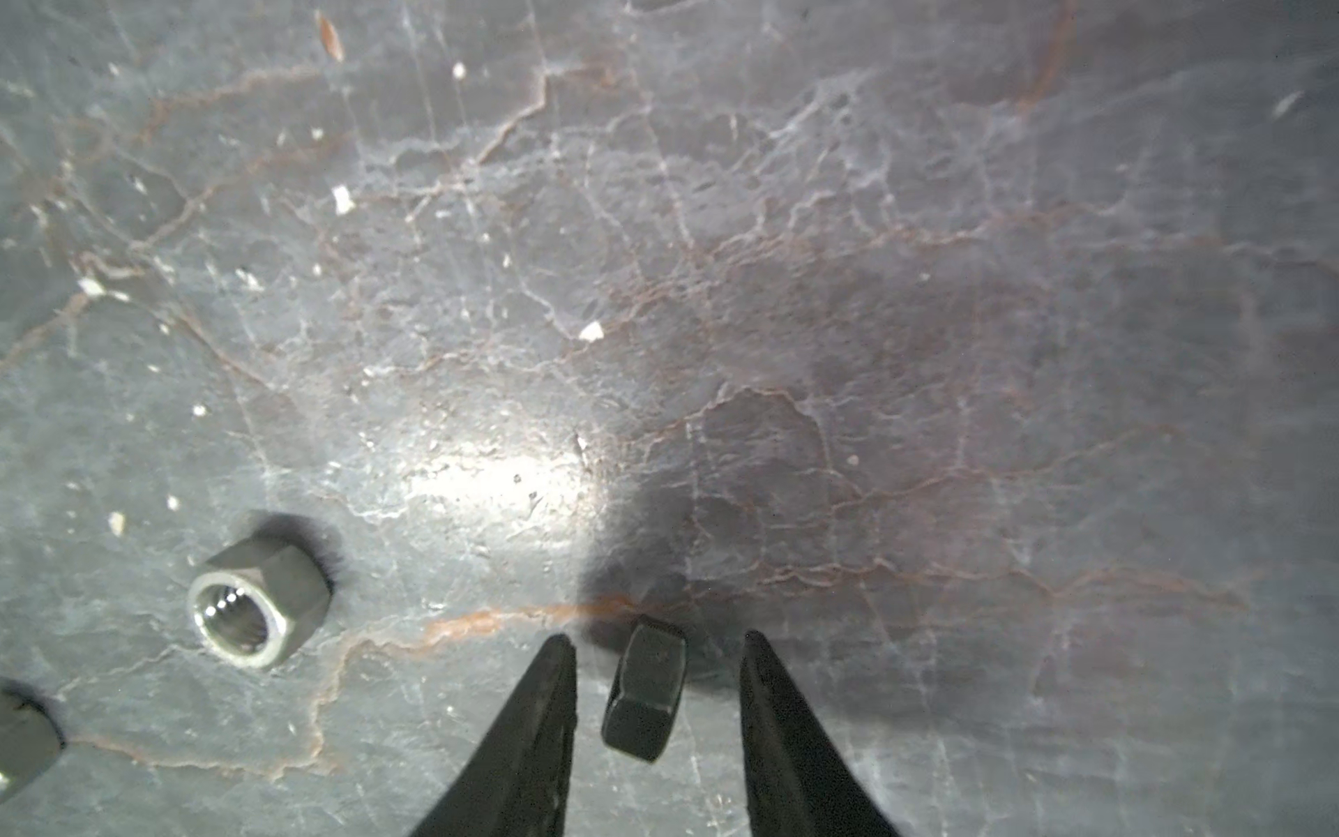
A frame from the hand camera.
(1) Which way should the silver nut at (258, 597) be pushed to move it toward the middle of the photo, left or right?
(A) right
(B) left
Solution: (A) right
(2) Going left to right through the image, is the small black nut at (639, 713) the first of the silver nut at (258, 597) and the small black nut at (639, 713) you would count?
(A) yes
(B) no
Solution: (B) no
